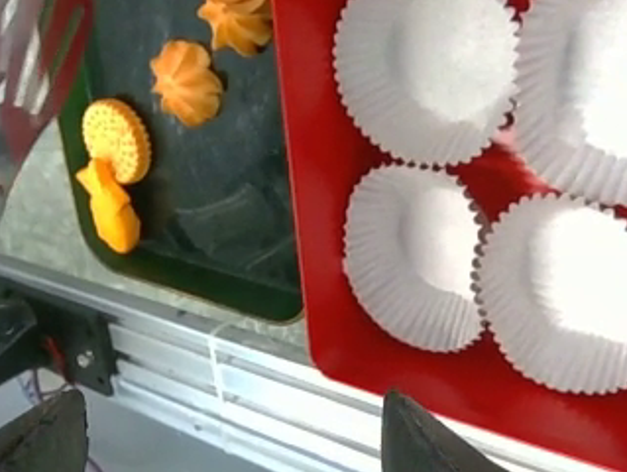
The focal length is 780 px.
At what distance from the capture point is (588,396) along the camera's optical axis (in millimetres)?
303

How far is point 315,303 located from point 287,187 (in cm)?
7.9

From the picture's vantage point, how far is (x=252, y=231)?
1.359 feet

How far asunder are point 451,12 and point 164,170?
0.207 meters

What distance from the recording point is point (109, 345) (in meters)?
0.546

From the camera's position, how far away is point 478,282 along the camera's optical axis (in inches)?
12.07

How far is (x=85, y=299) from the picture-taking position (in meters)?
0.548

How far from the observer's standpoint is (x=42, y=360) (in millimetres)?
584

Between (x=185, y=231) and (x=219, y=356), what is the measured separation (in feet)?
0.282

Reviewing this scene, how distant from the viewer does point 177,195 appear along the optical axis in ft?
1.445

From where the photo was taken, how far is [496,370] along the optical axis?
0.323 metres

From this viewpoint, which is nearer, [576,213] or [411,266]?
[576,213]

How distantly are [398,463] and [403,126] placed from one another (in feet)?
0.681

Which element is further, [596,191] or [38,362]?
[38,362]

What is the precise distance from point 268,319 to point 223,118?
0.105m

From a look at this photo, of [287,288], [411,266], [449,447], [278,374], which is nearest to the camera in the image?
[449,447]

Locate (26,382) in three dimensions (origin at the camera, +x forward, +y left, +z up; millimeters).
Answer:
(634, 245, -124)

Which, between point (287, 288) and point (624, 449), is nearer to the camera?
point (624, 449)

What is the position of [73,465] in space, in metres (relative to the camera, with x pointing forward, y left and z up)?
(0.132, 0.043, -0.041)

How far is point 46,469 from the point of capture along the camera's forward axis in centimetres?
11.5

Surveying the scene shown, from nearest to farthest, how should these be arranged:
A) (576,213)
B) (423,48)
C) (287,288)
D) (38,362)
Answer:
(576,213), (423,48), (287,288), (38,362)

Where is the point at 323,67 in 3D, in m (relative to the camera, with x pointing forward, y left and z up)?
(0.307, -0.003, 0.064)

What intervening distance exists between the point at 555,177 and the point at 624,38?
0.051m
